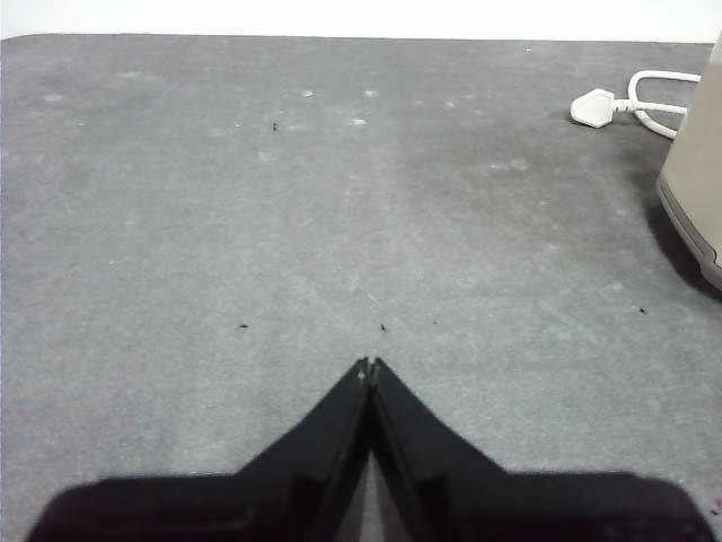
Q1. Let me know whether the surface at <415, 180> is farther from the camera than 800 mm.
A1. no

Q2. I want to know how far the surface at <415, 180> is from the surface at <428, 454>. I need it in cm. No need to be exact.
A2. around 33 cm

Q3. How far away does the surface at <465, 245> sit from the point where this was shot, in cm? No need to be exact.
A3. around 33 cm

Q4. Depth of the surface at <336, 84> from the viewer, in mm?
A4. around 542 mm

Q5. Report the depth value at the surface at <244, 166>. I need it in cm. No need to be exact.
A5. around 40 cm

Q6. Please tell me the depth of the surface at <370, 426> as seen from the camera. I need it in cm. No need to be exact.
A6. around 11 cm

